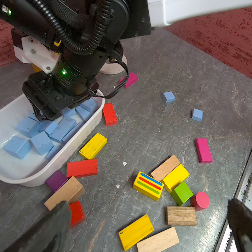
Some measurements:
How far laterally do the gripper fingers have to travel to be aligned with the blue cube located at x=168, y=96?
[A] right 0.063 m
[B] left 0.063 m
[A] right 0.063 m
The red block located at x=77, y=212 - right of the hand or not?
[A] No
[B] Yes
[A] No
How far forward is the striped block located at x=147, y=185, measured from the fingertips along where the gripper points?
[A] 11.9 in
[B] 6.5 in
[B] 6.5 in
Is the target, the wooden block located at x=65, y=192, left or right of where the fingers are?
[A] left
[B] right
[A] left
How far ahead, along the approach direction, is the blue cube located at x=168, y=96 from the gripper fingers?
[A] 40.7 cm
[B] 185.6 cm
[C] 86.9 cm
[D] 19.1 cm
[A] 40.7 cm
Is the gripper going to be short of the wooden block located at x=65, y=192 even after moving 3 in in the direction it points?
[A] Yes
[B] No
[A] Yes
